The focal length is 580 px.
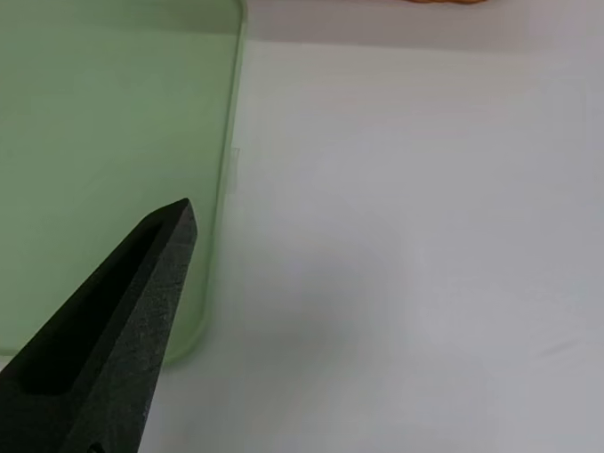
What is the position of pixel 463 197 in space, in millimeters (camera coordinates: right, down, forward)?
(101, -18, 353)

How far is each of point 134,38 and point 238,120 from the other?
3.75 inches

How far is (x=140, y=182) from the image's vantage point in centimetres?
36.7

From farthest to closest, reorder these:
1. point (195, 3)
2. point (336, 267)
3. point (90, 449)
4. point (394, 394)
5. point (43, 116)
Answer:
point (195, 3) > point (43, 116) > point (336, 267) > point (394, 394) > point (90, 449)

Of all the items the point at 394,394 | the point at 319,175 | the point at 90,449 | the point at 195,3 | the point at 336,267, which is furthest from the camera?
the point at 195,3

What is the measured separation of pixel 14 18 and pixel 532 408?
41.8cm

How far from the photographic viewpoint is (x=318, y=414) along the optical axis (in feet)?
1.026

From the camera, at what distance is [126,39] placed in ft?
1.332

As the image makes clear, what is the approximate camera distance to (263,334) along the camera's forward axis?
0.331 meters

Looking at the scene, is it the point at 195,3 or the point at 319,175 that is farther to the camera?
the point at 195,3

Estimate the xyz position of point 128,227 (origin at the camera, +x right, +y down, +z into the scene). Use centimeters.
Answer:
(-10.2, 0.1, 35.7)

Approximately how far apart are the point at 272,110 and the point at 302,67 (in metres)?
0.039

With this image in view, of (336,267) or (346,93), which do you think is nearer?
(336,267)

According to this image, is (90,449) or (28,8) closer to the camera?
(90,449)

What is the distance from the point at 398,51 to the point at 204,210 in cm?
17.1

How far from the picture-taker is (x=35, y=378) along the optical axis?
0.080 m

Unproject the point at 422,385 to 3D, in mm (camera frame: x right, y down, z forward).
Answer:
(68, 89, 314)

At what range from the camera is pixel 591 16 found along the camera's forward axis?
1.303 feet

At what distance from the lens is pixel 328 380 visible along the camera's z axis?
1.046 feet

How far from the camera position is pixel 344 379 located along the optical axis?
318 mm

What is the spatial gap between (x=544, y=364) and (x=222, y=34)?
0.973ft

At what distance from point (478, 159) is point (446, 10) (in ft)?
0.395

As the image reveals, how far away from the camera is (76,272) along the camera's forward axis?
34.9 cm
